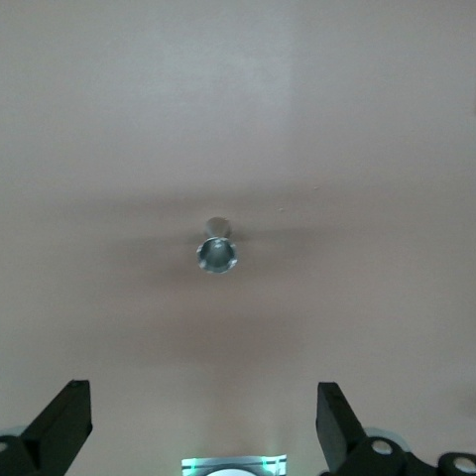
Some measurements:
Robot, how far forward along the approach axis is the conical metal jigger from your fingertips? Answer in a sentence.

The conical metal jigger lies ahead of the gripper tips, along the gripper axis, by 32.4 cm.

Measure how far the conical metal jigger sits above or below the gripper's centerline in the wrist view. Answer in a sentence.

Relative to where the jaws point in the wrist view, the conical metal jigger is 2.1 cm up.

